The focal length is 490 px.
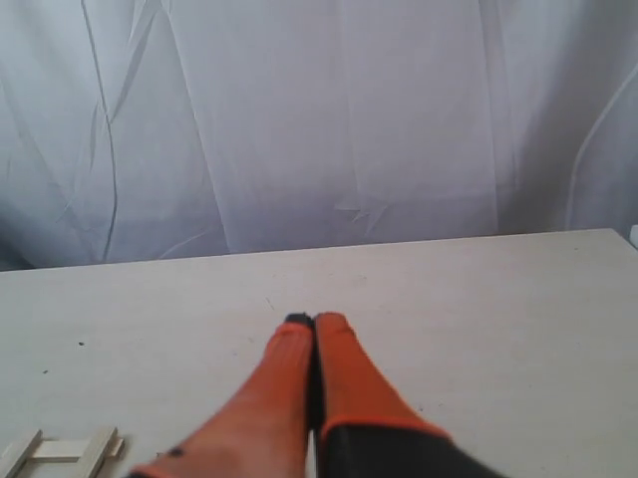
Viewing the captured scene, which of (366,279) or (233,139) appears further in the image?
(233,139)

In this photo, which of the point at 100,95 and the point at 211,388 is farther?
the point at 100,95

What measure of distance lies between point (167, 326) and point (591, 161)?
0.66 meters

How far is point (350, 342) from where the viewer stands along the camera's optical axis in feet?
0.33

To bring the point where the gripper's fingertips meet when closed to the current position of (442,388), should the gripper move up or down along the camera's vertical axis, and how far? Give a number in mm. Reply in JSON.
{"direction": "down", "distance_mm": 132}

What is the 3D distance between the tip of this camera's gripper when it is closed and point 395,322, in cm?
46.5

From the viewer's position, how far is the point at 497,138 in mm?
757

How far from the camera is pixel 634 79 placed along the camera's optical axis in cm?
70.5

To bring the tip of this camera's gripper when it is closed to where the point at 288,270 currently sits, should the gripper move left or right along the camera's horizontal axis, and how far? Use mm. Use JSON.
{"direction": "left", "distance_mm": 41}

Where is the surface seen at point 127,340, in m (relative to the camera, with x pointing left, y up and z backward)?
(0.229, -0.147, -0.595)

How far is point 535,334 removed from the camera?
52.5cm

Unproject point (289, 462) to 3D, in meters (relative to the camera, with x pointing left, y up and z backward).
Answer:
(0.003, -0.030, -0.061)

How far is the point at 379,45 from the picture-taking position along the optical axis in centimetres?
70.9

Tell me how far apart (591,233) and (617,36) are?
27.3 centimetres

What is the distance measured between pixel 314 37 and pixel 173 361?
0.48m

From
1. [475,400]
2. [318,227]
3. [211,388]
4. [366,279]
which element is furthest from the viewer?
[318,227]

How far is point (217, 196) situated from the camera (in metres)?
0.84

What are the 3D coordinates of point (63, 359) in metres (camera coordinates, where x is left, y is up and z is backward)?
(0.295, -0.165, -0.575)

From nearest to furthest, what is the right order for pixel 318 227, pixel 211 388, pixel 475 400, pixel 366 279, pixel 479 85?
pixel 475 400, pixel 211 388, pixel 366 279, pixel 479 85, pixel 318 227

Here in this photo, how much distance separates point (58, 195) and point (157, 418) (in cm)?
54.8

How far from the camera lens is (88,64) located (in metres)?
0.76

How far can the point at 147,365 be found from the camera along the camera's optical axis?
1.799 feet

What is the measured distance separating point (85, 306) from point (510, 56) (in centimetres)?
68.6

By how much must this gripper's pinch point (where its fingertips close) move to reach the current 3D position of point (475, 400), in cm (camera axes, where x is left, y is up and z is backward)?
(-14.5, -13.7, -33.5)

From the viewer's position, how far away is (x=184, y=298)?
66.2 centimetres

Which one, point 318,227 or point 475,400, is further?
point 318,227

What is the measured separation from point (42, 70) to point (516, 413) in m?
0.80
